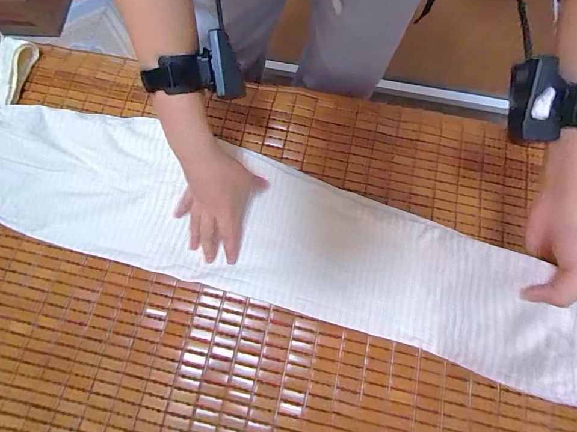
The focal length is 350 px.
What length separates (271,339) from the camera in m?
0.46

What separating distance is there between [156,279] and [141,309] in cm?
4.0

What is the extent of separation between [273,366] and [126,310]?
7.96 inches

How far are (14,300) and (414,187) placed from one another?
1.860 feet

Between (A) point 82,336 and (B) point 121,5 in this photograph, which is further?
(A) point 82,336

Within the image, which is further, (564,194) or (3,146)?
(3,146)

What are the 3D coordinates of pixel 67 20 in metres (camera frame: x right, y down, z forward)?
(-0.791, -0.702, 1.181)

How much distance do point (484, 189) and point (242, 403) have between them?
435 mm

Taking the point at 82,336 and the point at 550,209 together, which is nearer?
the point at 550,209

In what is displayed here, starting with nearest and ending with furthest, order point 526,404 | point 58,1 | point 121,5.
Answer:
point 121,5
point 526,404
point 58,1

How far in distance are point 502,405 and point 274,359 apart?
11.06 inches

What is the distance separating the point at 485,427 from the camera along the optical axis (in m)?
0.44

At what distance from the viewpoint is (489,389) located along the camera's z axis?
0.45m

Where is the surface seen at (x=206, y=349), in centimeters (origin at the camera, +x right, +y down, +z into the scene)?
(-10.4, 16.9, 46.1)

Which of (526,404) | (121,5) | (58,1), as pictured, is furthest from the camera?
(58,1)

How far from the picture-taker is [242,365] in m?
0.46

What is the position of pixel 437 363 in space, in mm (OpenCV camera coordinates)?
(186, 182, 455)

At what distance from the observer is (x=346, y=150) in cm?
51.3

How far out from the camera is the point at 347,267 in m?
0.47

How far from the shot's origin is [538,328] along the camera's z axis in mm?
318

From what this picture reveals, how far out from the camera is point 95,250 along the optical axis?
0.47m

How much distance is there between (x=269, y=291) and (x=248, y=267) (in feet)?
0.14

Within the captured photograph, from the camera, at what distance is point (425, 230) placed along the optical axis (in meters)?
0.44
